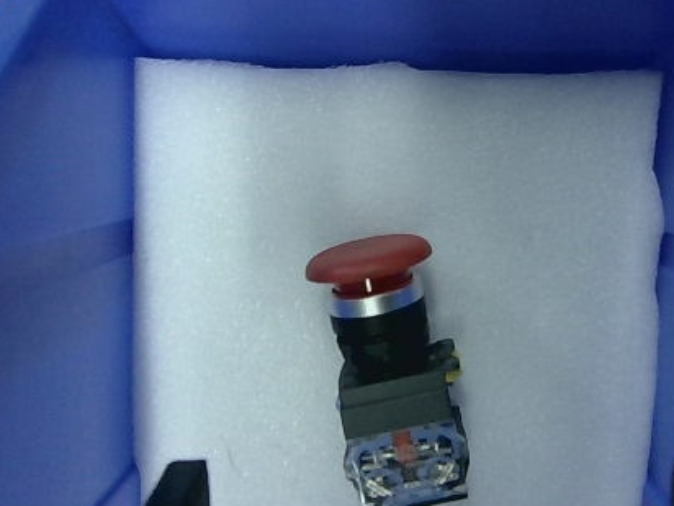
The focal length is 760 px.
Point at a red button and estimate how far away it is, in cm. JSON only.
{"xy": [368, 266], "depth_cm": 21.2}
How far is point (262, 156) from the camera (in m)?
0.245
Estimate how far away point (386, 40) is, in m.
0.233
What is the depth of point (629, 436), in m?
0.250
